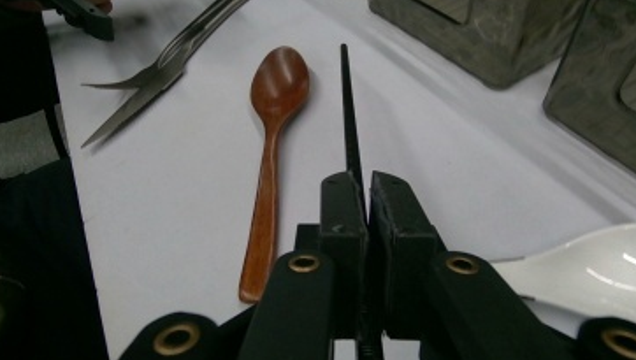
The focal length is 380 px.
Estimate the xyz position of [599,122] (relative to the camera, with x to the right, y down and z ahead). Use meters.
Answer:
(0.144, -0.030, 0.191)

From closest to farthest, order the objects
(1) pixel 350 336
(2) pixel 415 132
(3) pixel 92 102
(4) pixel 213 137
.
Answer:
(1) pixel 350 336 < (2) pixel 415 132 < (4) pixel 213 137 < (3) pixel 92 102

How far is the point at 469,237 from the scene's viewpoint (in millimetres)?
184

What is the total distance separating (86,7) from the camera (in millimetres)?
262

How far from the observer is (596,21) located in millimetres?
169

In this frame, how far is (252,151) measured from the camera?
245 mm

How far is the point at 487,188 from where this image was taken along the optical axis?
19.9 centimetres

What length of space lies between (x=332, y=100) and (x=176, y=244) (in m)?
0.136

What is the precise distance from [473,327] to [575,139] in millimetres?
200

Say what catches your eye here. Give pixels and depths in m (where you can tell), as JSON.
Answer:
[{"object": "wooden spoon", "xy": [273, 151], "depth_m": 0.227}, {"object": "chopstick", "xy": [352, 129]}]

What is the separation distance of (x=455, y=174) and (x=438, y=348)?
0.154m

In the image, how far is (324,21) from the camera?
1.070ft

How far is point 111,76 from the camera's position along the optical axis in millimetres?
330

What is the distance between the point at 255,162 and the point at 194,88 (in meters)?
0.103

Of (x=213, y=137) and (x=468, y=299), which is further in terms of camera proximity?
(x=213, y=137)

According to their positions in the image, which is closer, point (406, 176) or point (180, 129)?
point (406, 176)

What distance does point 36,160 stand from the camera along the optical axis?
52.70 inches

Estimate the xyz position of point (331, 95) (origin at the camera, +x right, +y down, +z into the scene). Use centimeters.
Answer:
(0.9, -5.9, 26.5)
